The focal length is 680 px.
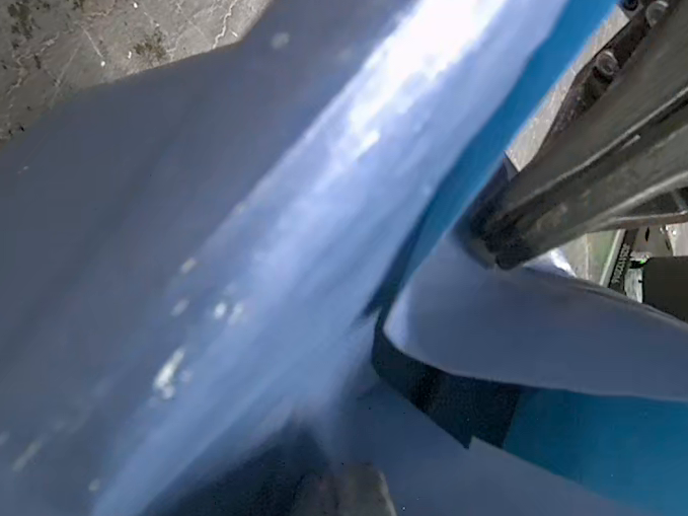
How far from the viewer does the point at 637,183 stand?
0.376ft

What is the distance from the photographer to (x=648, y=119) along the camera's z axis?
0.376ft

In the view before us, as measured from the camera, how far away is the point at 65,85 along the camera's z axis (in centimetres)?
20.9

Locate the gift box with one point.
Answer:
(454, 404)

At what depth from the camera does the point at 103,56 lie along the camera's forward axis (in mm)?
218

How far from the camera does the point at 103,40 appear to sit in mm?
218

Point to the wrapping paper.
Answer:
(54, 349)
